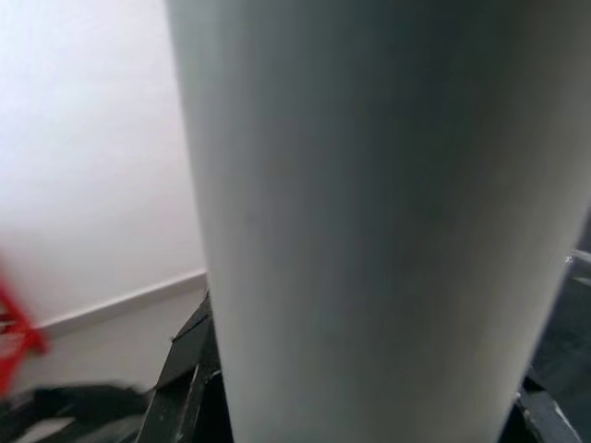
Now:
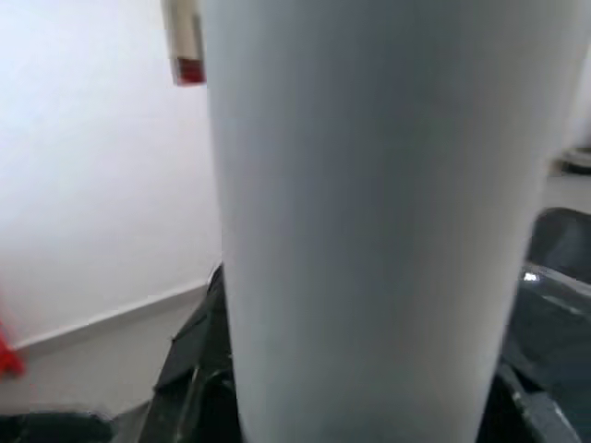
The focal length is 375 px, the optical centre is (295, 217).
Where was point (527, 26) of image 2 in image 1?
out of view
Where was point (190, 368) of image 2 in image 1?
on the gripper
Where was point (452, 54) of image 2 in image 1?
out of view
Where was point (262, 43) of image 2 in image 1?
out of view
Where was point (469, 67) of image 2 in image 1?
out of view
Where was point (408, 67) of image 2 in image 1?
out of view
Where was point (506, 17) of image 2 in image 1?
out of view
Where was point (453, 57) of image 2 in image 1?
out of view
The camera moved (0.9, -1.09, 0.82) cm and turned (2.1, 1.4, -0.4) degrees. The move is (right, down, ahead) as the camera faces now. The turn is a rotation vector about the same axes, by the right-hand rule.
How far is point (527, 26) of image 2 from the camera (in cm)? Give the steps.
Same point in image 1: out of view, so can't triangulate
Depth ≈ 4.0 cm
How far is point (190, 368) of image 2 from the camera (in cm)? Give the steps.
Same point in image 1: it moves with the camera, so can't triangulate
Depth ≈ 6.2 cm
